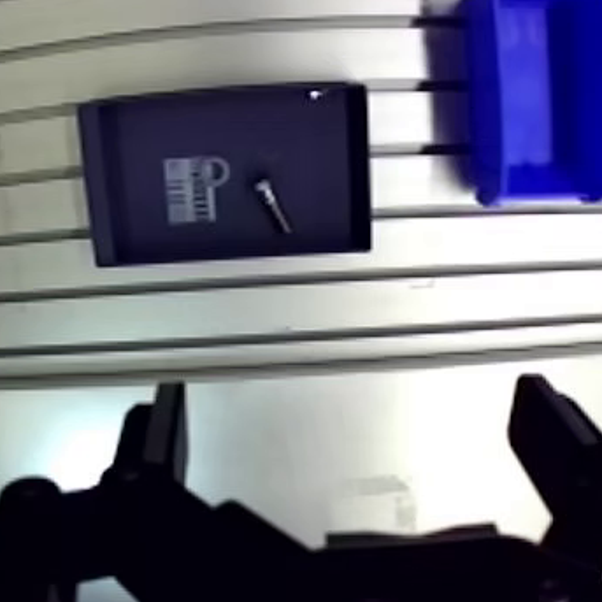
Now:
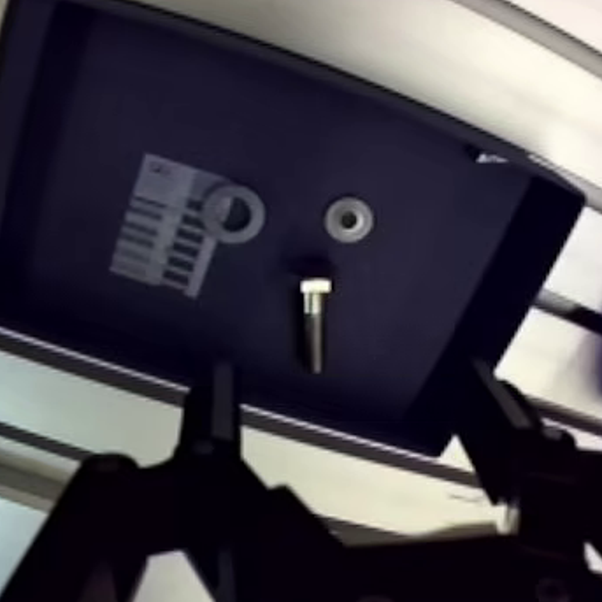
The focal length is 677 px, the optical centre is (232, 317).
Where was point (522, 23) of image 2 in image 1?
[308, 23]
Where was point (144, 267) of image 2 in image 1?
[185, 214]
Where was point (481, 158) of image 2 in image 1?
[313, 94]
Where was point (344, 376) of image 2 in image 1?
[305, 229]
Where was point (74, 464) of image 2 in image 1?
[193, 350]
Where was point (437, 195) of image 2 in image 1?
[305, 121]
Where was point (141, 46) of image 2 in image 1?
[142, 113]
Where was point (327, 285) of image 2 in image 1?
[268, 182]
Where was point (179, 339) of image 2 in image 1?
[217, 245]
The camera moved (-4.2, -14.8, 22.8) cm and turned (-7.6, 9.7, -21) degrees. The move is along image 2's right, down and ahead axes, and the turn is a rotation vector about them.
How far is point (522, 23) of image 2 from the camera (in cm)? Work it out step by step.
In image 1: (308, 23)
Lens distortion: too large to triangulate
Estimated depth ≈ 22.1 cm
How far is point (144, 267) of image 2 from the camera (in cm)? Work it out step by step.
In image 1: (185, 214)
Lens distortion: small
With the camera's turn undone = (185, 214) rotated by (7.6, -9.7, 21) degrees = (126, 86)
Shift in y = 86 − 267 = -181 px
Pixels from centre = 86 − 317 = -231 px
Depth = (focal length × move down − pixels from centre × move ahead) ÷ shift = (677 × (-14.8) − (-231) × 22.8) ÷ (-181) = (-10019.6 − (-5266.8)) ÷ (-181) = -4752.8 ÷ (-181) = 26.3 cm
